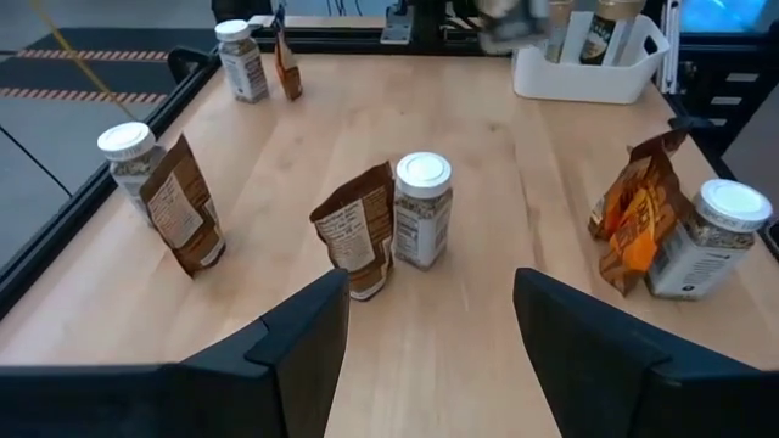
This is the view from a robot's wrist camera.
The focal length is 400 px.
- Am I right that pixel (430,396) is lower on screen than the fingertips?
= yes
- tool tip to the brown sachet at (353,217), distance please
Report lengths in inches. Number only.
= 7.8
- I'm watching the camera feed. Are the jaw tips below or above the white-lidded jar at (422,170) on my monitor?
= below
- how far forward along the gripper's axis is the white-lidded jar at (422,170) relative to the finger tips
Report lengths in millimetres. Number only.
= 215
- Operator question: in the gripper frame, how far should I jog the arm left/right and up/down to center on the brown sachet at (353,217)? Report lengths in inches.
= left: 1.6, down: 1.7
